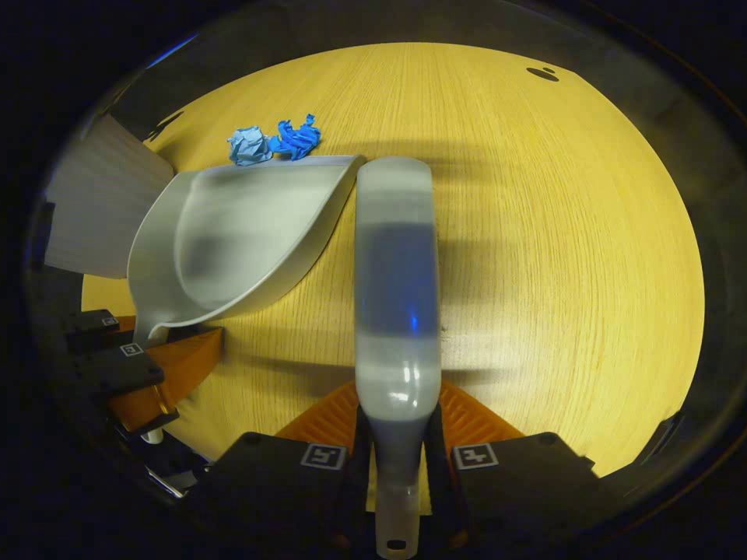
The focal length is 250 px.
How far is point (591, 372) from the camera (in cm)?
13.3
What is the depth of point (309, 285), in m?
0.161
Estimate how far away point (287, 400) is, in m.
0.150
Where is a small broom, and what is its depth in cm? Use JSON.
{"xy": [395, 280], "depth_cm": 9.5}
